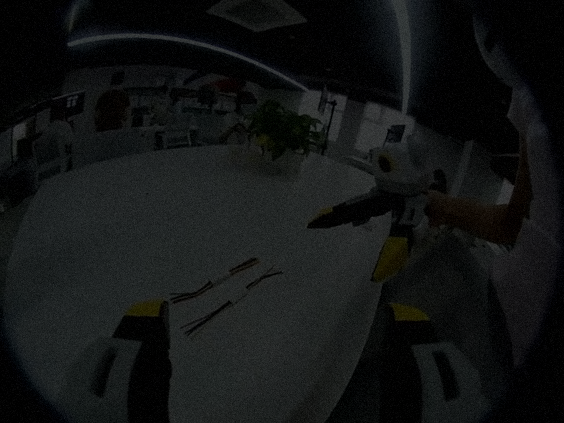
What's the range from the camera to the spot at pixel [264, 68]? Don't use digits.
four hundred twenty-one centimetres
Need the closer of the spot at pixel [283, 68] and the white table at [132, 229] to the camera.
the white table at [132, 229]
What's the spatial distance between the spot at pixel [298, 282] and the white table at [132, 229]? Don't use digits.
thirty-four centimetres
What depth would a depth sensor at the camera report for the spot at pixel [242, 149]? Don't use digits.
eighty-six centimetres
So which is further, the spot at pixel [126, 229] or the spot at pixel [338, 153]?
the spot at pixel [338, 153]
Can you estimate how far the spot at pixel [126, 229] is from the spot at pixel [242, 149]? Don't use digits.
seventy centimetres
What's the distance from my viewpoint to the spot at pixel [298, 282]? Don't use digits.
twenty-nine centimetres
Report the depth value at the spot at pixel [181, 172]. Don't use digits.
sixty-two centimetres
